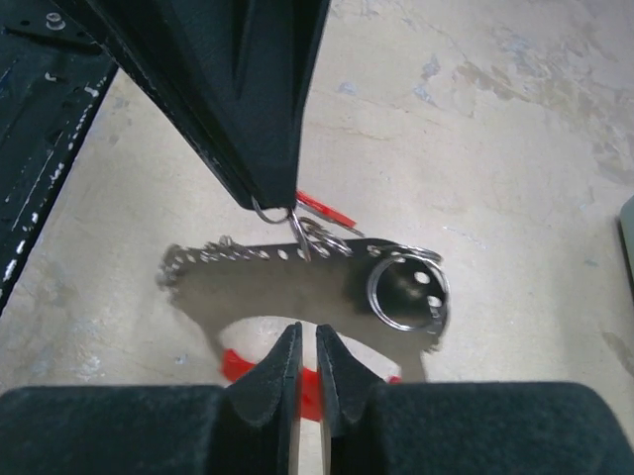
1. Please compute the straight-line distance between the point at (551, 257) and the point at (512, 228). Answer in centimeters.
About 3.4 centimeters.
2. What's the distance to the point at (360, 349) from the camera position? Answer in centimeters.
About 25.0 centimeters.
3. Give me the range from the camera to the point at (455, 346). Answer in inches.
About 10.2 inches.
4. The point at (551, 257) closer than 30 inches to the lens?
Yes.
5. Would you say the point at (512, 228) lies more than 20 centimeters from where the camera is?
Yes.
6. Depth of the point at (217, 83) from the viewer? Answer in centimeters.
About 10.7 centimeters.
